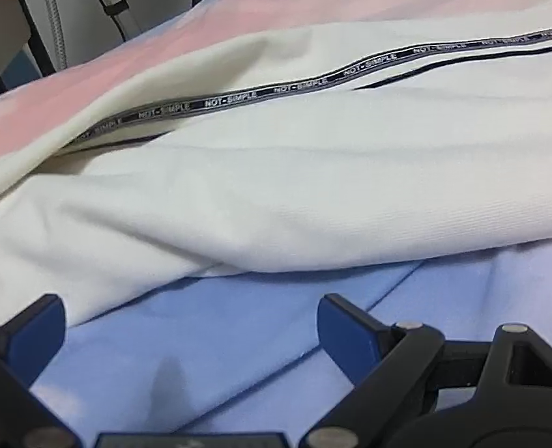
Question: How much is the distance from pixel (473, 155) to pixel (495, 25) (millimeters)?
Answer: ~192 mm.

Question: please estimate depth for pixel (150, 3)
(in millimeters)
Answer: ~1576 mm.

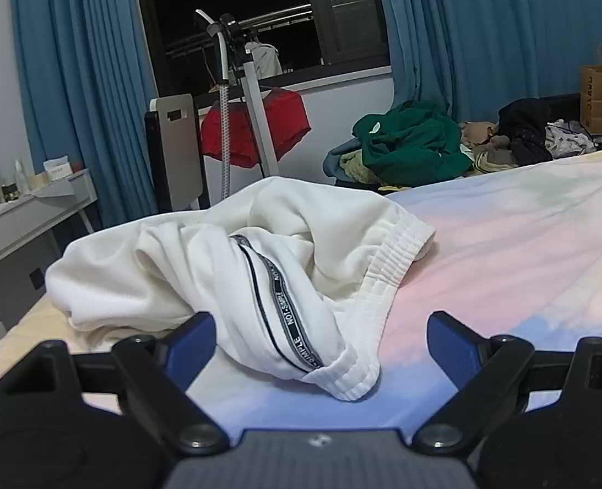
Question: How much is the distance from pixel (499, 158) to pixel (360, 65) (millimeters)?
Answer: ~771 mm.

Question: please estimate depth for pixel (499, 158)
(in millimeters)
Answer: ~1293 mm.

